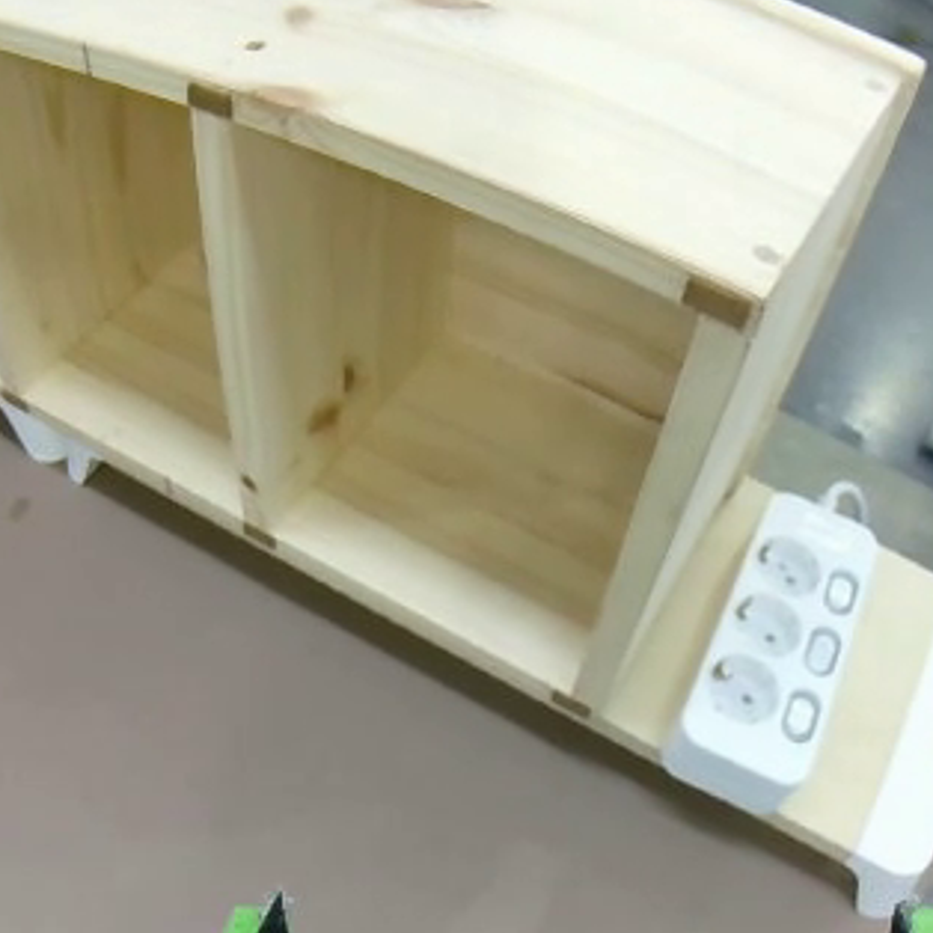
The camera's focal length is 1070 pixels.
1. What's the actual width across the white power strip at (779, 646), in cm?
roughly 6.9 cm
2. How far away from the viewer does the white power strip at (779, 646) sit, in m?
Roughly 0.543 m.
